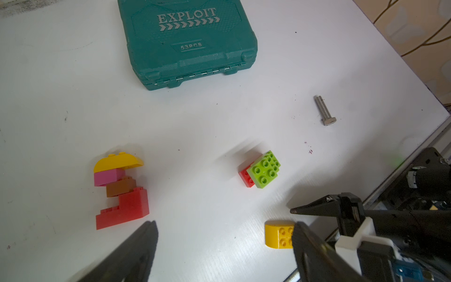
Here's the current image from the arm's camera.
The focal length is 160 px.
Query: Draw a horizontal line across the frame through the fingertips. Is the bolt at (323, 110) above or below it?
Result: In the frame, the bolt at (323, 110) is above the fingertips.
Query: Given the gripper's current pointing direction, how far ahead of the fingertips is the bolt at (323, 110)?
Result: 27.6 cm more.
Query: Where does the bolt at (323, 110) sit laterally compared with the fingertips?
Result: Roughly 21.7 cm right.
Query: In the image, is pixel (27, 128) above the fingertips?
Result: Yes.
